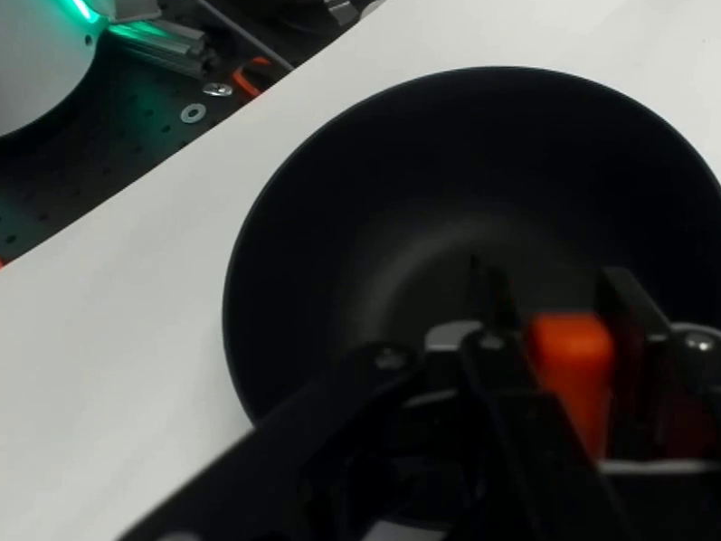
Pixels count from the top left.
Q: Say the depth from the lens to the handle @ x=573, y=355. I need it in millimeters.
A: Roughly 134 millimeters
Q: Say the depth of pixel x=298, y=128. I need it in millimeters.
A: Roughly 374 millimeters
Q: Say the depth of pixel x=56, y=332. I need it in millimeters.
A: Roughly 333 millimeters
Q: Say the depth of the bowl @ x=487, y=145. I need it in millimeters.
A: Roughly 286 millimeters
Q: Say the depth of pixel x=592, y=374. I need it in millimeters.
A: Roughly 134 millimeters
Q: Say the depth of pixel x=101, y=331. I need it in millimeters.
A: Roughly 329 millimeters
